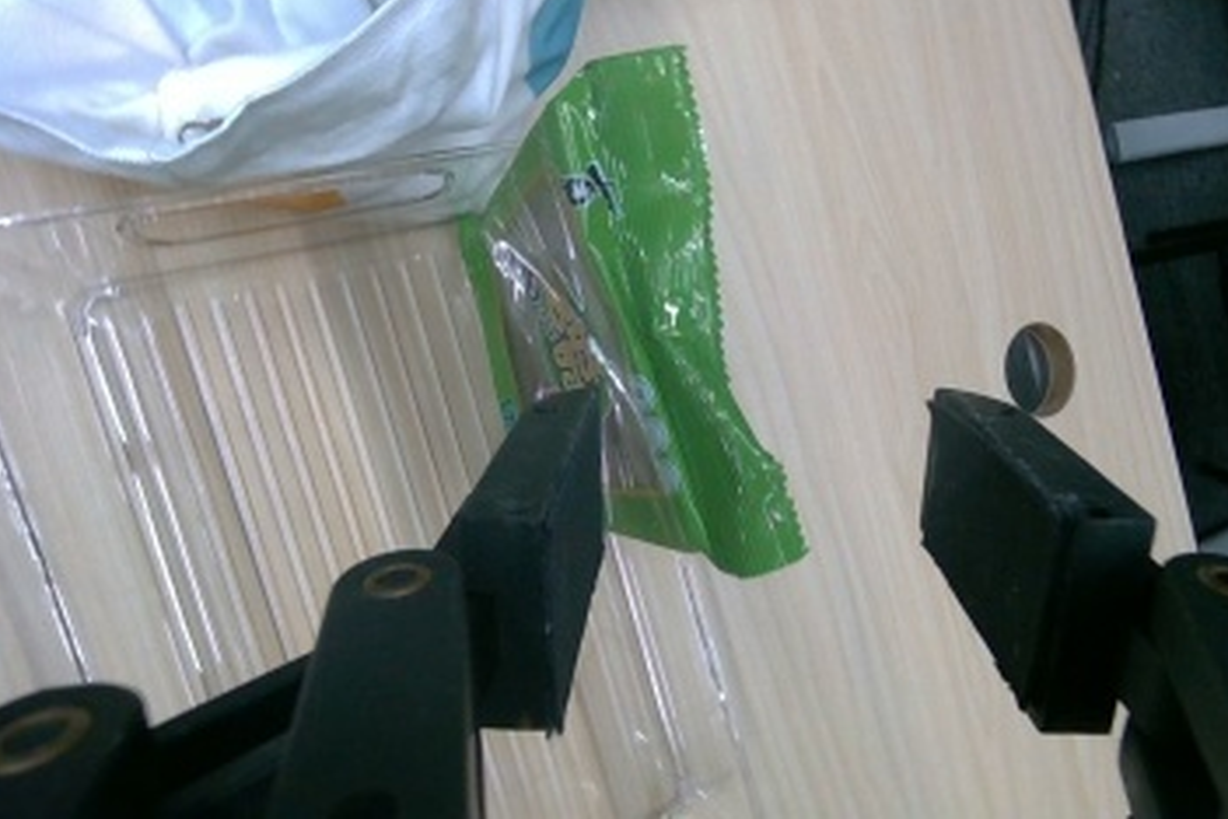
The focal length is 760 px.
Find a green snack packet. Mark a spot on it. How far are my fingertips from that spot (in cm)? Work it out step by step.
Where the fingertips would meet: at (757, 457), depth: about 11.2 cm
Green snack packet: at (589, 250), depth: about 16.5 cm
Forward = object depth - fingertip depth = 16.5 - 11.2 = 5.3 cm
Right of the fingertips: about -3.2 cm
Down from the fingertips: about -4.1 cm
Distance = sqrt(forward^2 + right^2 + down^2) = sqrt(5.3^2 + (-3.2)^2 + (-4.1)^2) = 7.4 cm
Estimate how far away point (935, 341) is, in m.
0.37
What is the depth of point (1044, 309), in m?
0.39
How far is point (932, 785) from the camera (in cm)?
36.0
